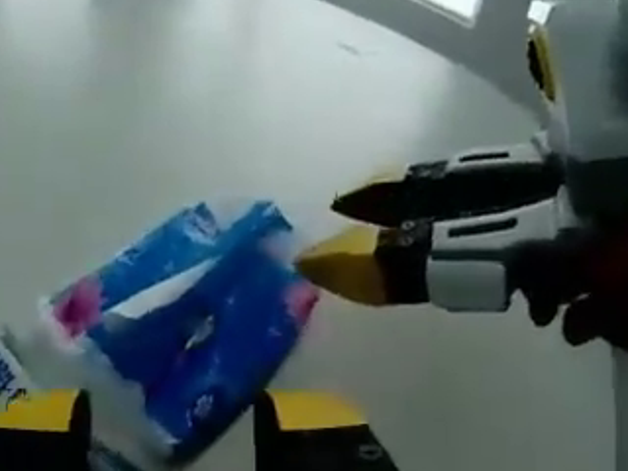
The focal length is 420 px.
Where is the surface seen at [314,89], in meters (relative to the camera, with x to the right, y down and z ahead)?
(0.007, -0.178, 0.494)

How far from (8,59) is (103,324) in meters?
0.389

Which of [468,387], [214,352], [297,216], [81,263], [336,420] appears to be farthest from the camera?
[297,216]

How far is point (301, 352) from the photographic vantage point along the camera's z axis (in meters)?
0.229

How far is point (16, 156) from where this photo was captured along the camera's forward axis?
0.819 feet

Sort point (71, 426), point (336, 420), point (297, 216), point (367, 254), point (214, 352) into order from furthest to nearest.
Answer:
point (297, 216)
point (214, 352)
point (367, 254)
point (336, 420)
point (71, 426)

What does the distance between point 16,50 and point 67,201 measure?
0.293 metres

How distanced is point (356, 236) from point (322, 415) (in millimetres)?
79

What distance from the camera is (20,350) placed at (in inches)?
6.29

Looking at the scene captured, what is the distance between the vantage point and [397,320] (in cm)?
27.1

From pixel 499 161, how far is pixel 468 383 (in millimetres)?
145

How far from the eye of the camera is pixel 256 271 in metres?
0.213

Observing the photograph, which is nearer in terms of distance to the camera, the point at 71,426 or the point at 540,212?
the point at 71,426

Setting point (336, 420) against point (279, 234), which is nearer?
point (336, 420)

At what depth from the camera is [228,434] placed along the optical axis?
181mm

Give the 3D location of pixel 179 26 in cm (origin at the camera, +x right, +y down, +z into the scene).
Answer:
(-18.5, -30.9, 53.4)

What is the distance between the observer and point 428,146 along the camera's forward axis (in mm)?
483

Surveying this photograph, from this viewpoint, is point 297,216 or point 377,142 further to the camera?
point 377,142

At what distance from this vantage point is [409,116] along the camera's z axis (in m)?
0.535

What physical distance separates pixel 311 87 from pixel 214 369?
401 mm

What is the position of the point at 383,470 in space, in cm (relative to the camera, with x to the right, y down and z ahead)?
(1.8, 5.0, 8.0)

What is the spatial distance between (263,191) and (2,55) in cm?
35.4

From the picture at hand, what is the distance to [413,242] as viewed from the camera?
0.146m
